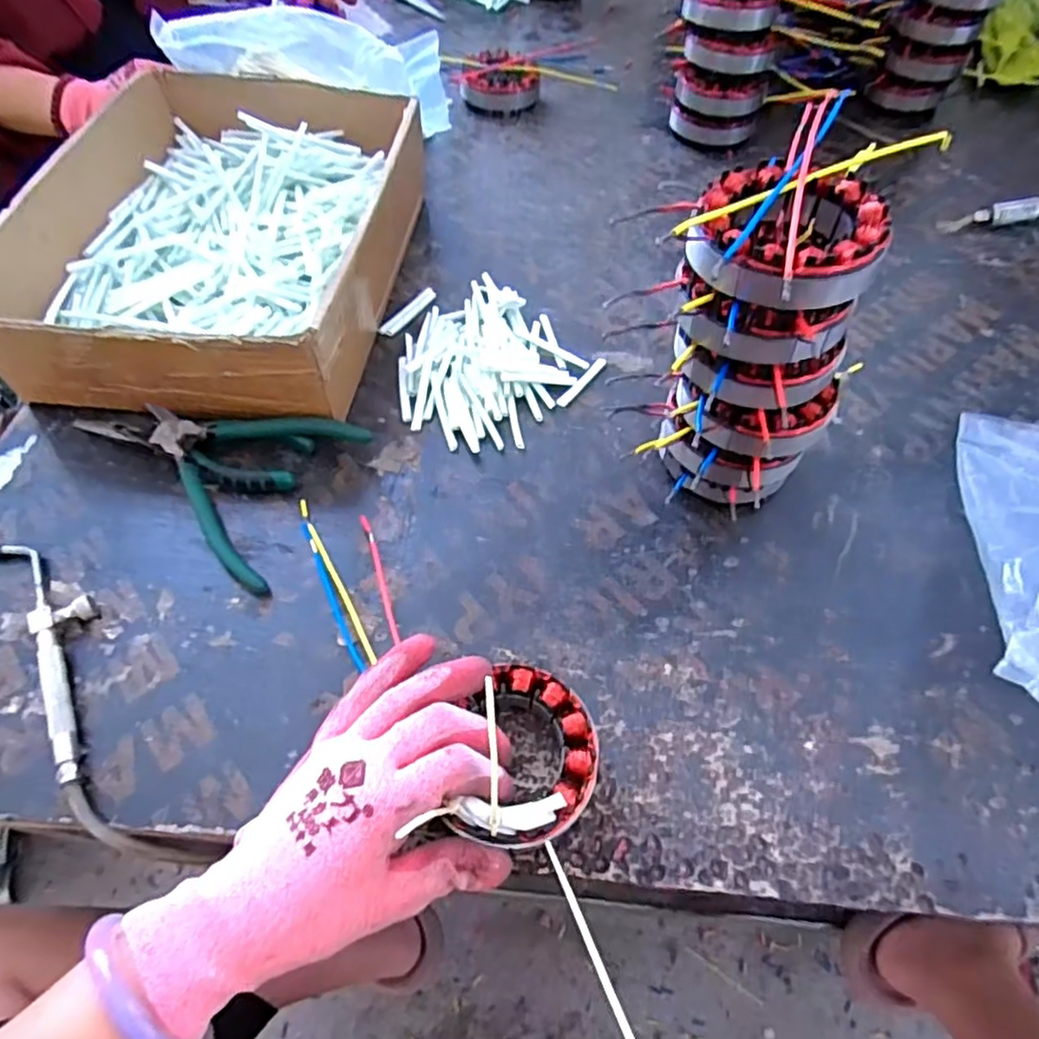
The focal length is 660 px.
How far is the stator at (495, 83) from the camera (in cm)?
72.8
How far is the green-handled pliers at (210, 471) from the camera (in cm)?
43.3
